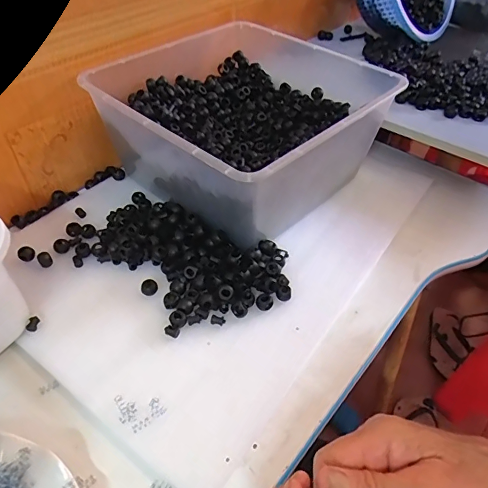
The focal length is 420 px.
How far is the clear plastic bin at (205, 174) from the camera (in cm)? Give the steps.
Opposite edges: (84, 71), (304, 217)
Physical size ~ 35.9 cm
Apparent size = sqrt((304 - 84)**2 + (217 - 71)**2) = 264 px
Distance = focal length * physical size / apparent size = 420 * 35.9 / 264 = 57.1 cm
